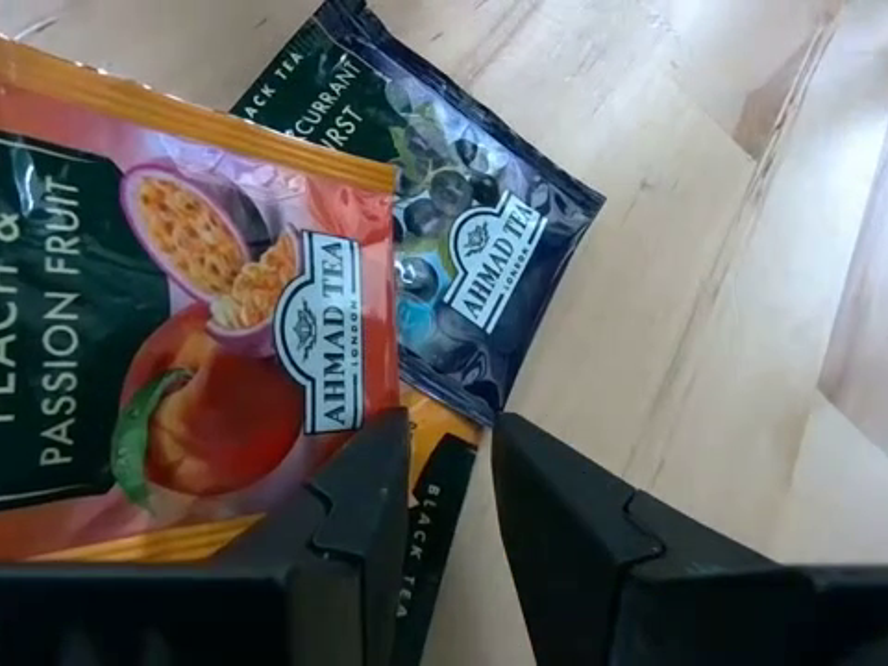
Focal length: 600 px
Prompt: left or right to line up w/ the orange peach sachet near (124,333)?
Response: Left

